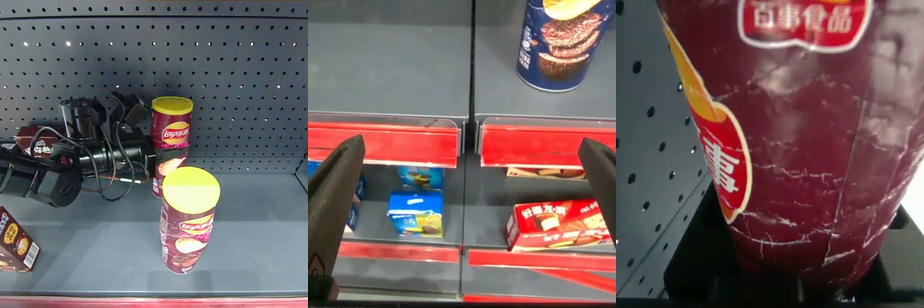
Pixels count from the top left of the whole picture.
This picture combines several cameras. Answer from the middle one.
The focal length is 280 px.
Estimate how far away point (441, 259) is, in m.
0.593
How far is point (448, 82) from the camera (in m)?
0.277
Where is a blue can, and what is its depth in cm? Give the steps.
Position in the image: (563, 43)
Edge pixels: (520, 35), (597, 47)
Size in the image = sqrt((597 - 520)**2 + (47 - 35)**2) = 78 px
Physical size ~ 6.4 cm
Distance = focal length * physical size / size in the image = 280 * 6.4 / 78 = 23.0 cm
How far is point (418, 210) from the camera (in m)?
0.508
